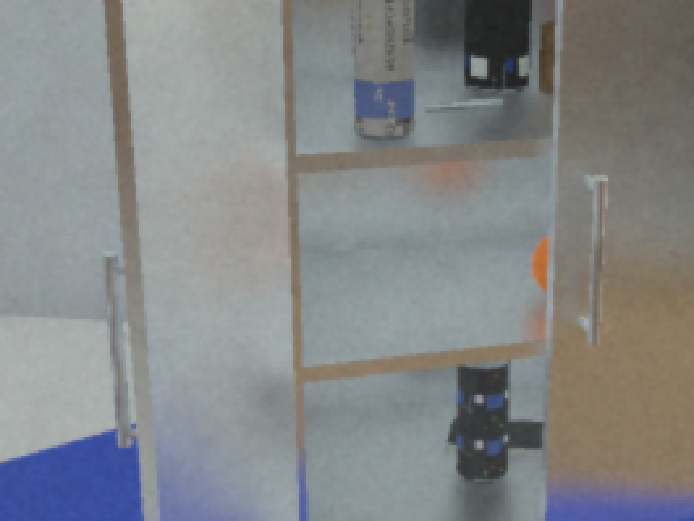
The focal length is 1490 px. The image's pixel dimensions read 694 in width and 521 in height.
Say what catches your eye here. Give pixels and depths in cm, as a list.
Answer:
- can (496, 27): 145.2 cm

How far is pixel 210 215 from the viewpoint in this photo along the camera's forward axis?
1.146m

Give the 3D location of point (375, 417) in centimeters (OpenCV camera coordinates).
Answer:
(3.2, 17.6, 167.1)

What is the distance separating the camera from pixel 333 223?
1612 millimetres

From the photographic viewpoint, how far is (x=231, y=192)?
1173 millimetres

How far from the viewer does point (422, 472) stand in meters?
1.540

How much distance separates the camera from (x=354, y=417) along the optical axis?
1672 mm

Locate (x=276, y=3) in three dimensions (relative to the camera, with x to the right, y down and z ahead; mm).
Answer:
(-55, -203, 1207)

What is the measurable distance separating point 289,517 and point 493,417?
0.834 ft

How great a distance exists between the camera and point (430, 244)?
1.641 m

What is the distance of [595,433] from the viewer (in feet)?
4.586

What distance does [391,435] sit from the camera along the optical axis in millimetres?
1625
